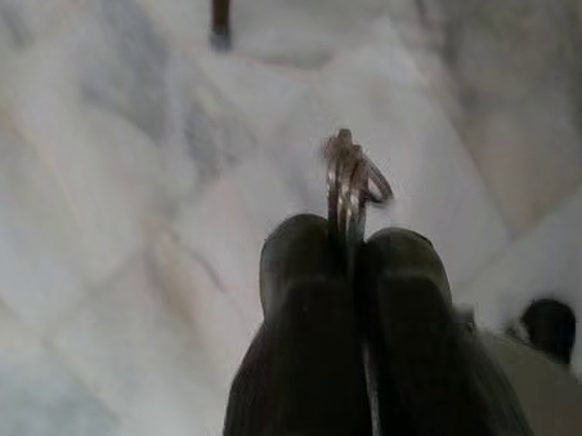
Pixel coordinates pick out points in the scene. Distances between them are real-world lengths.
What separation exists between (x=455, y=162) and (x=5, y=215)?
54.6 cm

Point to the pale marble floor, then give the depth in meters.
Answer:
(52, 169), 0.634 meters

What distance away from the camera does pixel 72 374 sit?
0.636m

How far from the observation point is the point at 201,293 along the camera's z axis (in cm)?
63.3

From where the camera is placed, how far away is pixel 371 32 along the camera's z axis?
0.626 m

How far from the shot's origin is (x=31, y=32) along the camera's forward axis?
24.89 inches

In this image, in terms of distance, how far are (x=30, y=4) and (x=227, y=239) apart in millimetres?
368

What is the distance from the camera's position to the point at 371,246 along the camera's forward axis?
8.7 centimetres

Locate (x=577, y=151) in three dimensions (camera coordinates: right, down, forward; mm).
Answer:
(353, -83, 625)

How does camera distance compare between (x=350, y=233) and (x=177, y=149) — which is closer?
(x=350, y=233)

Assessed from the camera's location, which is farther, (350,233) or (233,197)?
(233,197)

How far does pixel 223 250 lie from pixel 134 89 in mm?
221

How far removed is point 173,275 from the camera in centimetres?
63.3

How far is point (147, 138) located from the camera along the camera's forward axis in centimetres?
63.2

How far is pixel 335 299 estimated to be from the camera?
0.073 metres

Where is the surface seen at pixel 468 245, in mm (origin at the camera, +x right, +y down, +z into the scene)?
(216, 33, 628)

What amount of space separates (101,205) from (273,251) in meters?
0.587

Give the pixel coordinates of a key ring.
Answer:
(349, 175)
